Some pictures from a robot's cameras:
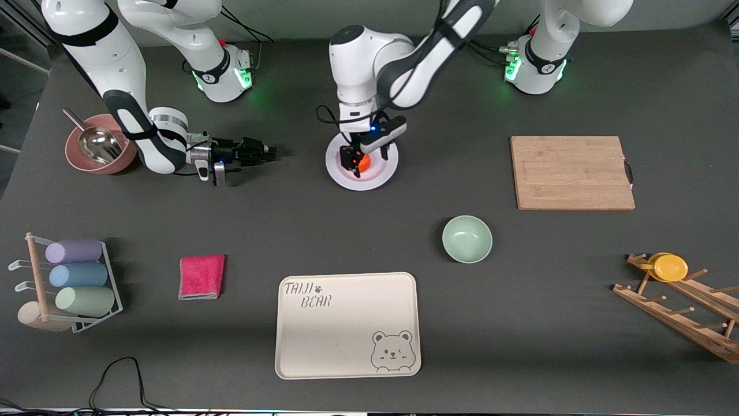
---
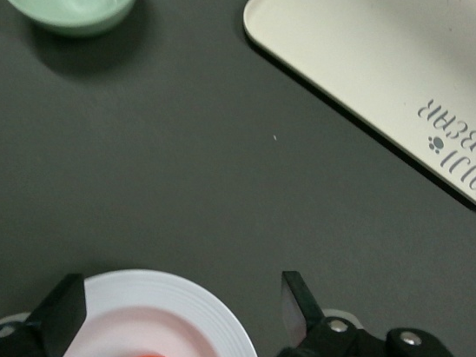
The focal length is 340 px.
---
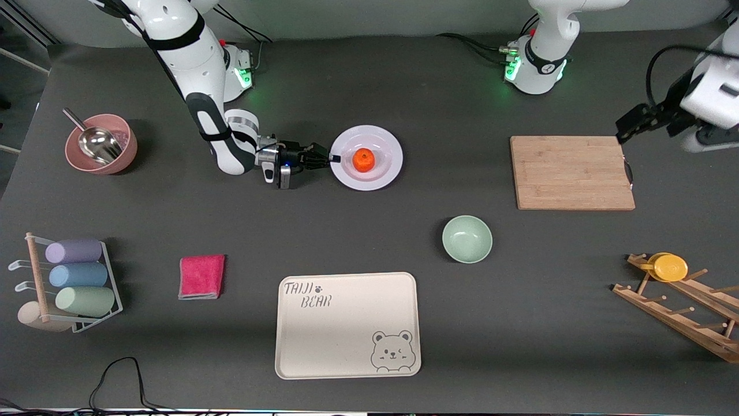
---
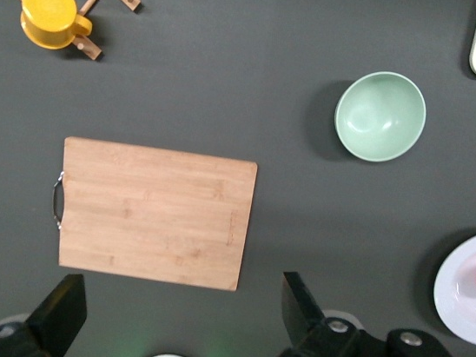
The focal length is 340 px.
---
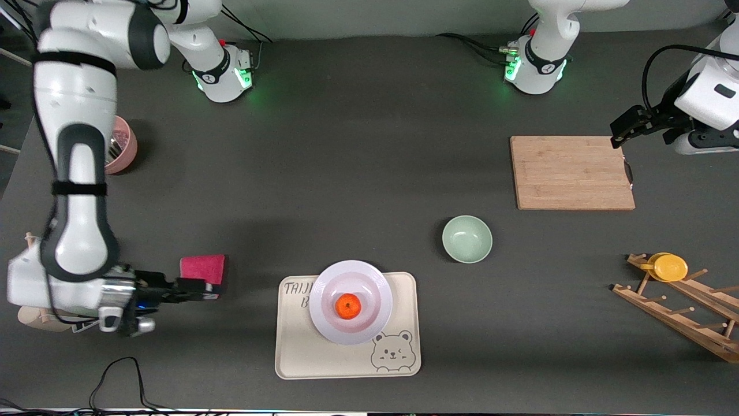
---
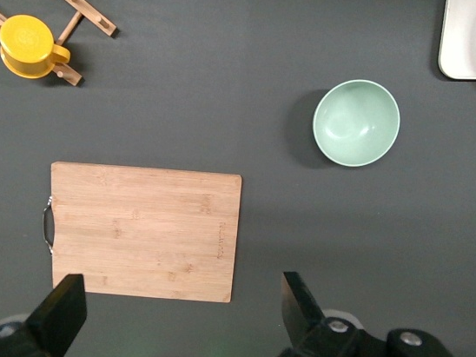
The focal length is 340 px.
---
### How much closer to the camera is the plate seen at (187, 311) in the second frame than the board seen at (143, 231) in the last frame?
31.1 centimeters

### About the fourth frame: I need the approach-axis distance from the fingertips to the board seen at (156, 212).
~42.2 centimeters

